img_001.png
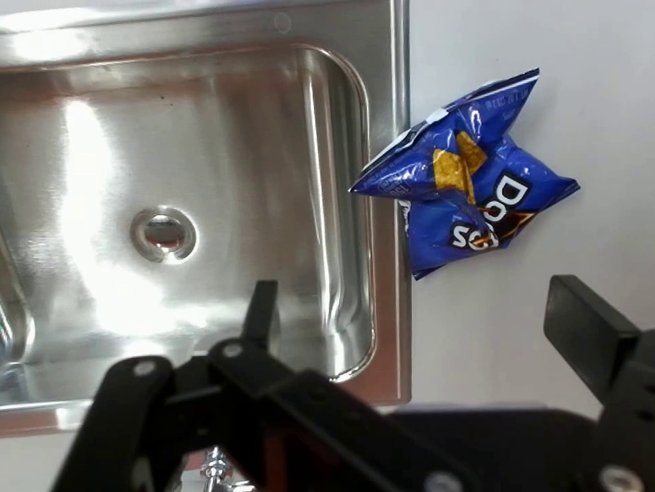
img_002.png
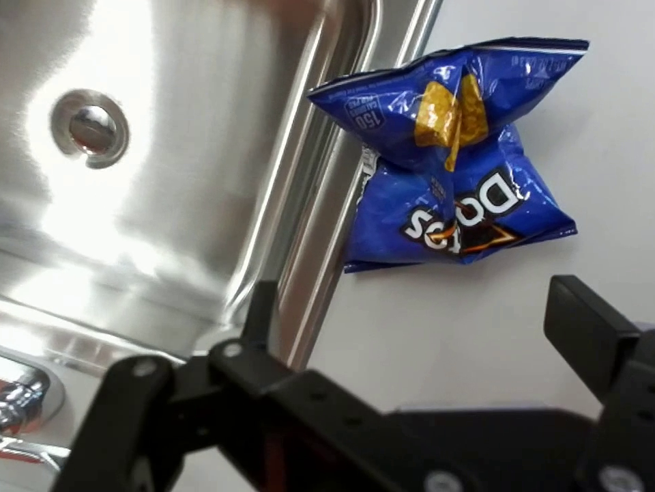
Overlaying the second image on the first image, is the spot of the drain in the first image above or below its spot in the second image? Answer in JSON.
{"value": "below"}
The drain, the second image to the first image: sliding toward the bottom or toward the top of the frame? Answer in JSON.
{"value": "toward the bottom"}
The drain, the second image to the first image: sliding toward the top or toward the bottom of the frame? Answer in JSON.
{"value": "toward the bottom"}
